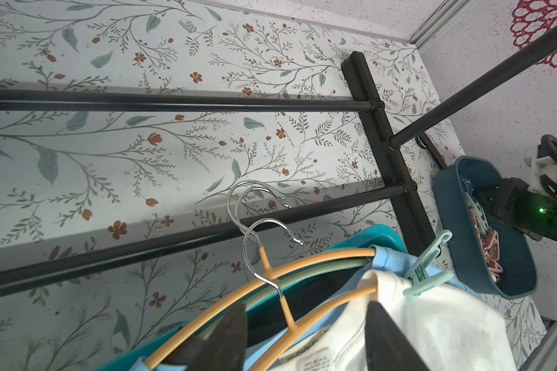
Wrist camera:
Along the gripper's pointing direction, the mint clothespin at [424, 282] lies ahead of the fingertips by 11 centimetres.
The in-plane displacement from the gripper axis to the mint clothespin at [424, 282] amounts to 11 centimetres right and 11 centimetres down.
